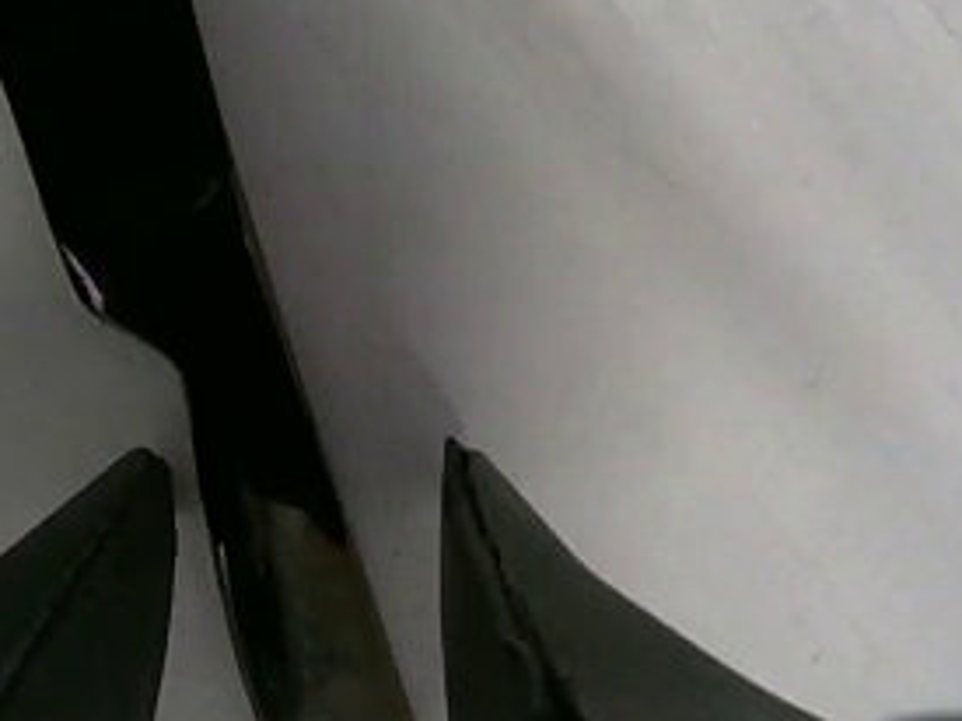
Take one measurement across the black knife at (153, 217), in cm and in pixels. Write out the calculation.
Physical span ≈ 1.8 cm
Edges: (58, 245), (242, 191)
Apparent span = √((242 - 58)² + (245 - 191)²) = 192 px
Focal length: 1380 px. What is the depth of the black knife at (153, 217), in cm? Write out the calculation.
Depth = focal length · physical span / apparent span = 1380 · 1.8 / 192 = 12.9 cm
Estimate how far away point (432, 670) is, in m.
0.16
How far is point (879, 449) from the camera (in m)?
0.15
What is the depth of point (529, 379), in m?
0.14
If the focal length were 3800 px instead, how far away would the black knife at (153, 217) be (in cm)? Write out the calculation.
Depth = focal length · physical span / apparent span = 3800 · 1.8 / 192 = 35.6 cm
